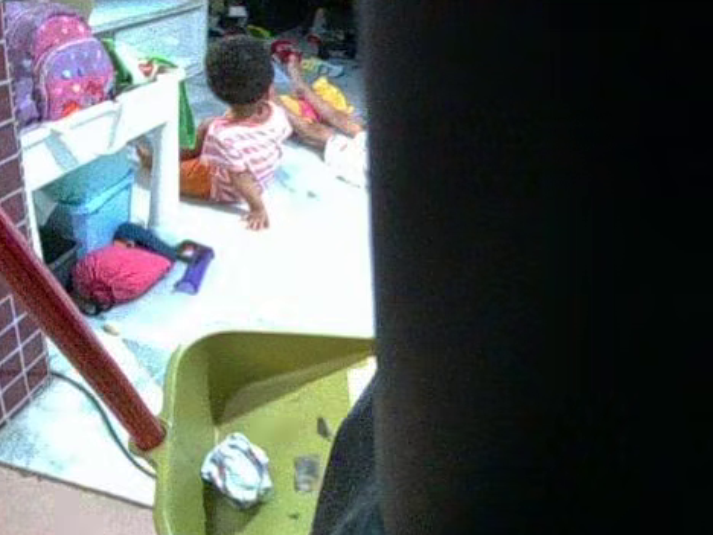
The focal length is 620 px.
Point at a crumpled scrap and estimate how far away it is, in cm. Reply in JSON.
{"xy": [236, 467], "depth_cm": 52.0}
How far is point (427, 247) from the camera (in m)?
0.062
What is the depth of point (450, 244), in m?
0.061
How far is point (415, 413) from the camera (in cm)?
7.0
